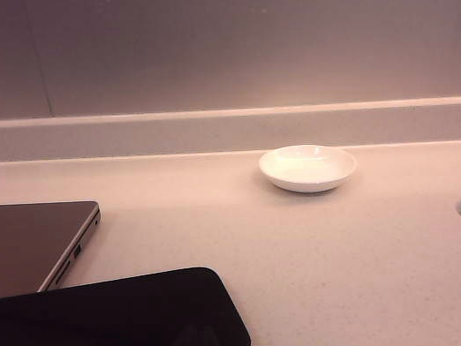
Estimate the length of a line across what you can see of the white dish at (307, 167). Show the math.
True size ~ 9.7 cm
Opposite edges: (260, 169), (356, 169)
Apparent size = 356 - 260 = 96 px
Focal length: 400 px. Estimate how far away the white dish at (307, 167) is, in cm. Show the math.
Depth = focal length * true size / apparent size = 400 * 9.7 / 96 = 40.4 cm
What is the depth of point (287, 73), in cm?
49.1
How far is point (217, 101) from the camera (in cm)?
50.7
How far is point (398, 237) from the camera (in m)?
0.321
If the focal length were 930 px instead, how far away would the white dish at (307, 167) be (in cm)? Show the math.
Depth = focal length * true size / apparent size = 930 * 9.7 / 96 = 94.0 cm
